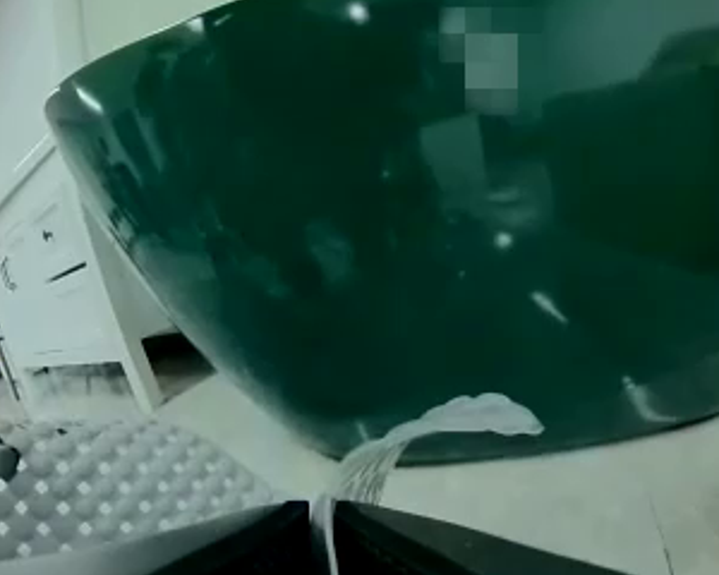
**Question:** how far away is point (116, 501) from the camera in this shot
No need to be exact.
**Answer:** Estimated at 273 millimetres.

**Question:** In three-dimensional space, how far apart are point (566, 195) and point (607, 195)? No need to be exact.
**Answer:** Somewhere around 38 millimetres.

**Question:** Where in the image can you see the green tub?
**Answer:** (475, 180)

